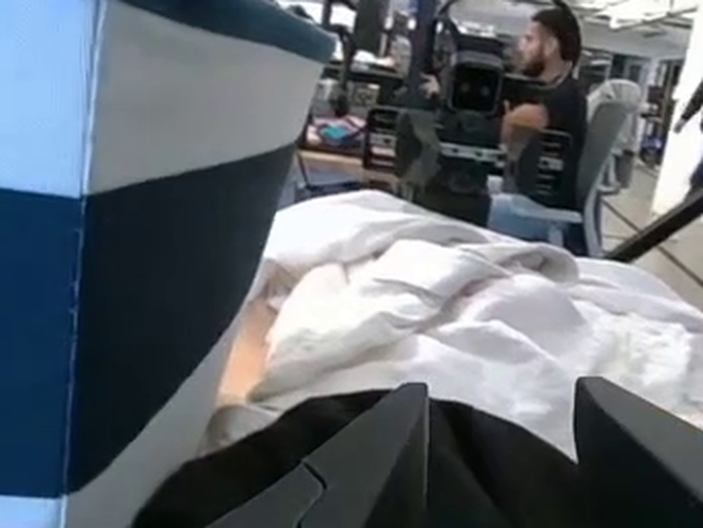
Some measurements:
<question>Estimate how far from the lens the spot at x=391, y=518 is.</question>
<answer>2.7 in</answer>
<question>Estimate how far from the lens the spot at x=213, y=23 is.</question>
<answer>6.1 in</answer>
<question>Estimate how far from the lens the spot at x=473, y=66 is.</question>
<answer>22.9 in</answer>
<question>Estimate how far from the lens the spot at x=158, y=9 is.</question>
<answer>5.1 in</answer>
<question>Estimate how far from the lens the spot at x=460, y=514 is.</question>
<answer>8.7 in</answer>
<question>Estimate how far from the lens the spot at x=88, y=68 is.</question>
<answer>4.8 in</answer>
